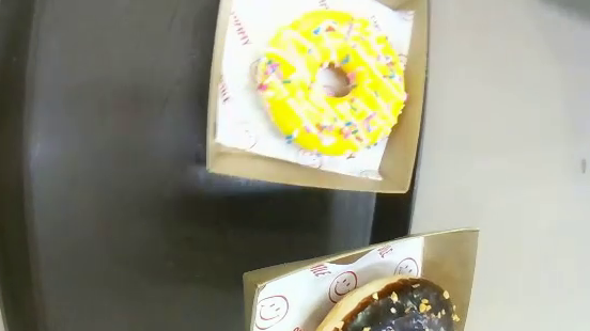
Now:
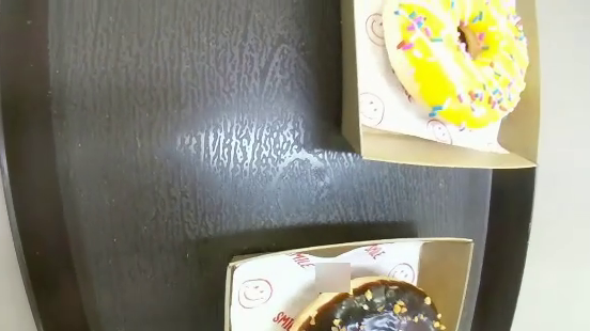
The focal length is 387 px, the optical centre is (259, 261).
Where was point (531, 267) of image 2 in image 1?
hidden
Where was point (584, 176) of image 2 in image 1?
[506, 214]
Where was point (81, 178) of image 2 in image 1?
[37, 168]
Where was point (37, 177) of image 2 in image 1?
[8, 163]
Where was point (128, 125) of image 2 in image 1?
[70, 135]
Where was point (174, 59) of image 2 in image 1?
[105, 92]
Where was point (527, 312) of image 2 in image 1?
out of view
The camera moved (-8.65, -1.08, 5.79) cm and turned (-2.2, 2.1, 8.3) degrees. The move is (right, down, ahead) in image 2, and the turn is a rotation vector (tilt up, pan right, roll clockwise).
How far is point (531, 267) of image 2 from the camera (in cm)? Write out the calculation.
In image 1: hidden, so can't triangulate
Depth ≈ 26.7 cm
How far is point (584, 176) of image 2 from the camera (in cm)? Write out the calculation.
In image 1: (506, 214)
Lens distortion: too large to triangulate
Depth ≈ 25.8 cm
